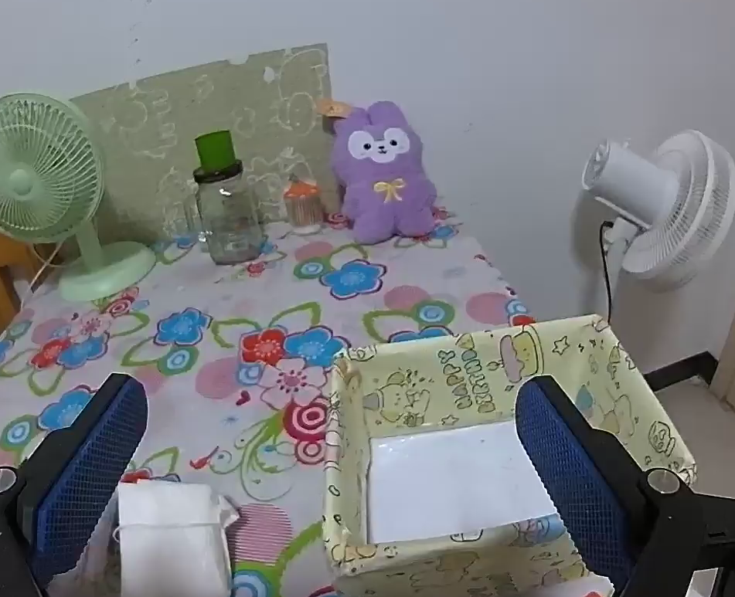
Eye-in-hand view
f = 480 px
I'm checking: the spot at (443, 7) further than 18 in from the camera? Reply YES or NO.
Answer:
YES
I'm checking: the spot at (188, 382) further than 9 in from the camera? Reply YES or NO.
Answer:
YES
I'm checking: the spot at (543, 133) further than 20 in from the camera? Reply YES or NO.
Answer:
YES
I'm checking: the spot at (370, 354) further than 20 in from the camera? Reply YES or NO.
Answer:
NO
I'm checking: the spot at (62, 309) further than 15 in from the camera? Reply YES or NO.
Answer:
YES
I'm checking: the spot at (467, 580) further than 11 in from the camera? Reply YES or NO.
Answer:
NO
